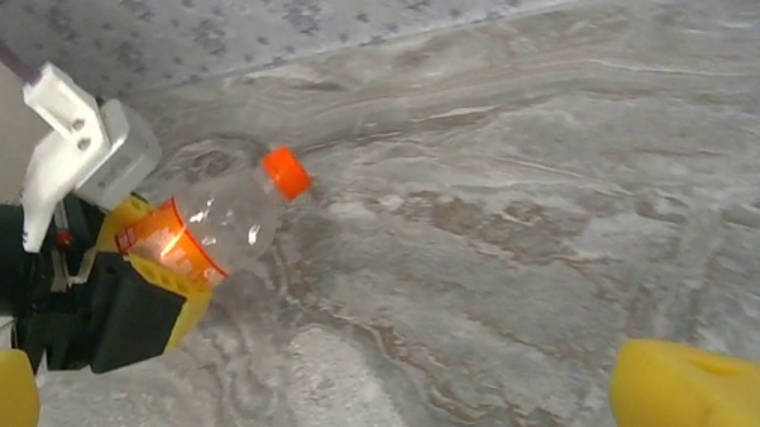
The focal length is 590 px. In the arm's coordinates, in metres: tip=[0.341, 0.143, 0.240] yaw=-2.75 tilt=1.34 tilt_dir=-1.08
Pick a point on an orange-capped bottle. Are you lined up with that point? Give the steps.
Orange-capped bottle: pixel (220, 224)
Going straight down, the gripper lands: below the image
Gap right in the image ≈ -0.109 m
Gap up in the image ≈ 0.171 m
Image right, in the arm's axes = (cos(yaw), sin(yaw)) = (cos(-2.75), sin(-2.75)) = (-0.924, -0.382)
Image up, in the arm's axes = (-sin(yaw), cos(yaw)) = (0.382, -0.924)
Move = gap right × image right + gap up × image up = -0.109 × (-0.924, -0.382) + 0.171 × (0.382, -0.924) = (0.166, -0.116) m
New position = tip + move = (0.341, 0.143) + (0.166, -0.116) = (0.507, 0.027) m
Distance to move = √(0.166² + (-0.116)²) = 0.203 m
Lined up (within 0.02 m)? 0.203 ≥ 0.02, so no
